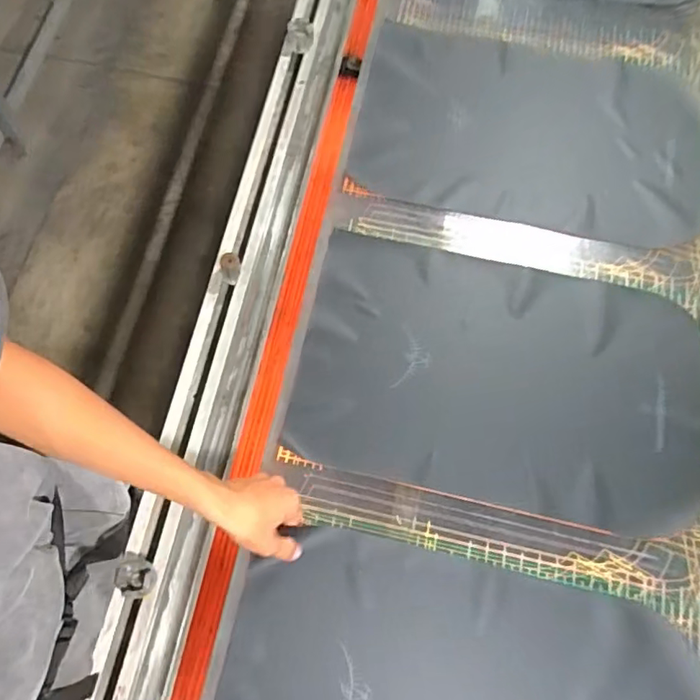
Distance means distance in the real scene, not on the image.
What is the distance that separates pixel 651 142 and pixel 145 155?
1306 mm

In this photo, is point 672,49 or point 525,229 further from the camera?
point 672,49

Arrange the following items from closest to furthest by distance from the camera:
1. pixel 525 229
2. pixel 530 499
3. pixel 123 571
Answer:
pixel 123 571, pixel 530 499, pixel 525 229

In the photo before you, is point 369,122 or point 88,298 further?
point 88,298

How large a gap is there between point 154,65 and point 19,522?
1.684 meters

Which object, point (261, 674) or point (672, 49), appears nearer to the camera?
point (261, 674)

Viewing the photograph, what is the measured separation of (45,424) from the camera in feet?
1.286

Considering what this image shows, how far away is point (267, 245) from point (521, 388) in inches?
15.08

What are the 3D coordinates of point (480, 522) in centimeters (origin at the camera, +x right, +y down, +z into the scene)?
(14.9, 20.3, 65.1)

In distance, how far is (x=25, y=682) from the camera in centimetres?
33.6

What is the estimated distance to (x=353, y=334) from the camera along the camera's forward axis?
717 mm

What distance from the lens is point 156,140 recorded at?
5.434ft

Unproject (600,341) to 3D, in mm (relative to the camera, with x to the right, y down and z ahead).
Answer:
(323, -7, 764)

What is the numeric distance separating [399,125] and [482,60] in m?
0.178

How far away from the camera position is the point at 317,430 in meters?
0.679

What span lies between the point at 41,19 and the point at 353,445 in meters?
1.679

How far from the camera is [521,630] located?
0.615m

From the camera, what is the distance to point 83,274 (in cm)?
144.7

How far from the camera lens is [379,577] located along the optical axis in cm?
61.4

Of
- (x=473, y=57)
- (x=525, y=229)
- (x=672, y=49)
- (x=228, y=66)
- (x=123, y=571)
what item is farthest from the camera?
(x=228, y=66)

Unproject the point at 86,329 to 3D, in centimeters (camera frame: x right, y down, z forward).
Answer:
(-70.0, -5.2, 140.5)

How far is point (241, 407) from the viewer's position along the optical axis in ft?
2.205

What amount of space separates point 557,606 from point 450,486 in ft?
0.558
